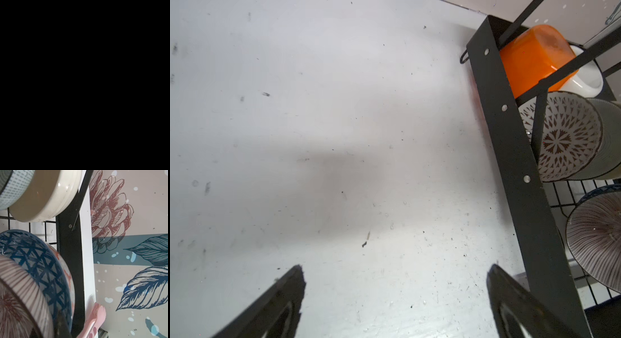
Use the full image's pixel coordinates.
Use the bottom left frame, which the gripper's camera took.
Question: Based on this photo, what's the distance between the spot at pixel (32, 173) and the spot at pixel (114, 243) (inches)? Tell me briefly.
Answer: I get 16.9 in.

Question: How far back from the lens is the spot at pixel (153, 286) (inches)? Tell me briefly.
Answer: It's 18.4 in away.

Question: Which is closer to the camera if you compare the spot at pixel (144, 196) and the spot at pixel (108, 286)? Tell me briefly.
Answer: Looks like the spot at pixel (144, 196).

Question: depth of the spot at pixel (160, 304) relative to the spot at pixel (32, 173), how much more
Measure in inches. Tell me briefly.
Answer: About 14.8 in further away.

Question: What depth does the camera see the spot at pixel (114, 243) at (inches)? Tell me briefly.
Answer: Depth: 19.7 in.

